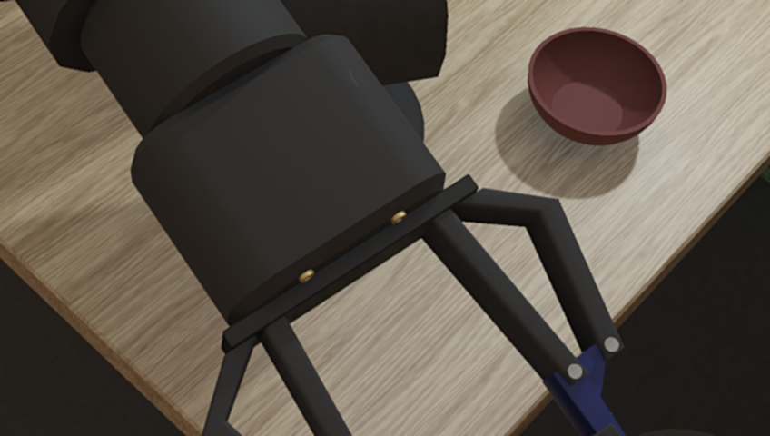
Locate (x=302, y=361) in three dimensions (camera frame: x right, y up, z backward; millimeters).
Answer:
(-24, -42, -349)

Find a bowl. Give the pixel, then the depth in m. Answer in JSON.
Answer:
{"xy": [596, 85], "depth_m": 0.773}

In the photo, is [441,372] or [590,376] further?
[441,372]

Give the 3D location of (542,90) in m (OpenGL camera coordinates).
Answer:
(0.102, 0.082, -0.759)

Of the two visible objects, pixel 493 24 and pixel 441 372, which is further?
pixel 493 24

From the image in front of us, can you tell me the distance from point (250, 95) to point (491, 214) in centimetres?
8.7

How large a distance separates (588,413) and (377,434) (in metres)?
0.284

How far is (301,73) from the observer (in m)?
0.364

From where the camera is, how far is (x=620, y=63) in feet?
2.517

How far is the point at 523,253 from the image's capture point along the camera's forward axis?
70.1 cm

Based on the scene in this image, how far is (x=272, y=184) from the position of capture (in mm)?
352

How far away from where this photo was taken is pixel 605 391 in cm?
154.4

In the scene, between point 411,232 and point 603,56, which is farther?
point 603,56

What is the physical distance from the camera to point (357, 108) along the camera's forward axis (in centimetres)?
36.3

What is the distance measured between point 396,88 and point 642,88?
6.45 inches

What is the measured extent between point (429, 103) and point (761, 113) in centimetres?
22.0

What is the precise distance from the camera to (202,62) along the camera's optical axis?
0.352 metres

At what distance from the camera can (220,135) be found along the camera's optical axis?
0.354 m
